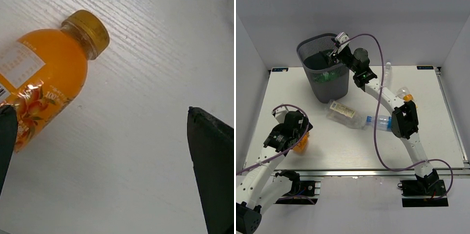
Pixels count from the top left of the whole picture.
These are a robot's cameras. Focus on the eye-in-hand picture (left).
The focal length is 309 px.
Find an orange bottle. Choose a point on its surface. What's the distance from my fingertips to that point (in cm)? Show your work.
Where the fingertips would meet: pixel (100, 113), depth ≈ 14.9 cm
Orange bottle: pixel (33, 78), depth ≈ 20.7 cm
Ahead = object depth - fingertip depth = 20.7 - 14.9 = 5.8 cm
Right of the fingertips ≈ -4.7 cm
Down from the fingertips ≈ -1.7 cm
Straight-line distance = √(ahead² + right² + down²) = √(5.8² + (-4.7)² + (-1.7)²) = 7.7 cm
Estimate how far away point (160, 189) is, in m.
0.32
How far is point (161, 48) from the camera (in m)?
0.30
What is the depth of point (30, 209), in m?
0.28
